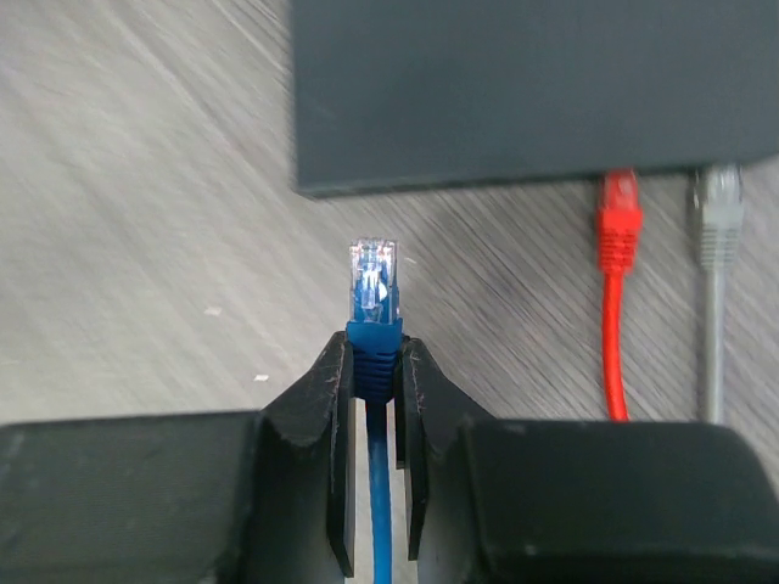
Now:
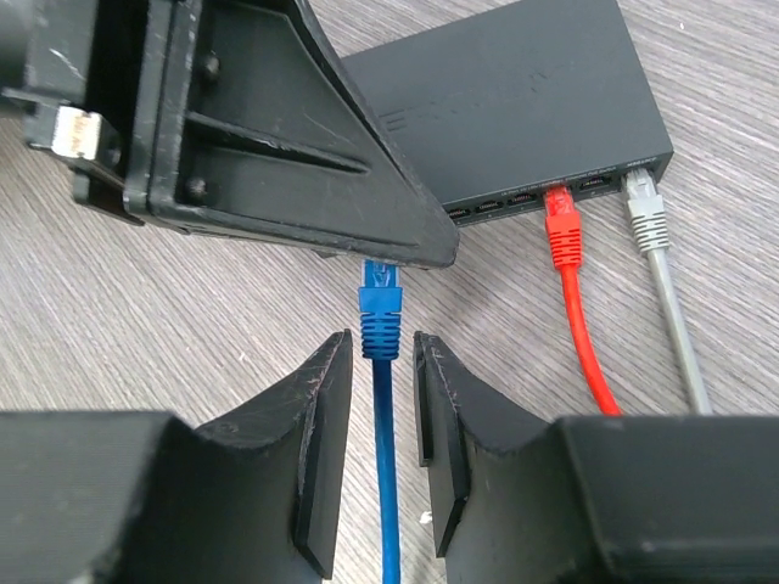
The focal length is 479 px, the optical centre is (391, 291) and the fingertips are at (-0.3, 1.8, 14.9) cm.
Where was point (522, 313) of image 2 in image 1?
[546, 307]
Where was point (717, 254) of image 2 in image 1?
[773, 274]
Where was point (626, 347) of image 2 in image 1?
[651, 362]
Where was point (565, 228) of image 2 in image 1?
[622, 225]
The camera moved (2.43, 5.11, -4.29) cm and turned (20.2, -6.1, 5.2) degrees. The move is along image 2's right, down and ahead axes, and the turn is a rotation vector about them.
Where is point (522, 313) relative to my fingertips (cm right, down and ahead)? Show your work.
Match in image 1: (546, 307)
Lens distortion: small
Without the rotation = (546, 307) rotated by (-20.2, 6.1, -5.2) degrees = (628, 471)
Shift in y = 471 - 313 = 158 px
Pixels from centre = 471 - 291 = 180 px
Depth = (focal length * move down - pixels from centre * move ahead) / shift = (479 * 5.11 - 180 * (-4.29)) / 158 = (2447.69 - (-772.2)) / 158 = 3219.89 / 158 = 20.4 cm
Right of the camera = (x - centre x) * depth / focal length = (522 - 391) * 20.4 / 479 = 5.6 cm
Down from the camera = (y - centre y) * depth / focal length = (313 - 291) * 20.4 / 479 = 0.9 cm
Offset = (right, down, depth) - fingertips = (5.6, 0.9, 20.4) - (-0.3, 1.8, 14.9) = (5.9, -0.9, 5.5) cm
Would the fingertips close on that exact spot? no
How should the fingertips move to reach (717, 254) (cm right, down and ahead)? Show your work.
Match in image 1: (773, 274)
Lens distortion: small
Without the rotation = (773, 274) rotated by (-20.2, 6.1, -5.2) degrees = (887, 412)
Shift in x = 887 - 717 = 170 px
Pixels from centre = 887 - 391 = 496 px
Depth = (focal length * move right - pixels from centre * move ahead) / shift = (479 * 2.43 - 496 * (-4.29)) / 170 = (1163.97 - (-2127.84)) / 170 = 3291.81 / 170 = 19.4 cm
Right of the camera ~ 13.4 cm
Down from the camera ~ -1.5 cm
Offset = (right, down, depth) - fingertips = (13.4, -1.5, 19.4) - (-0.3, 1.8, 14.9) = (13.7, -3.3, 4.5) cm
Would the fingertips close on that exact spot? no
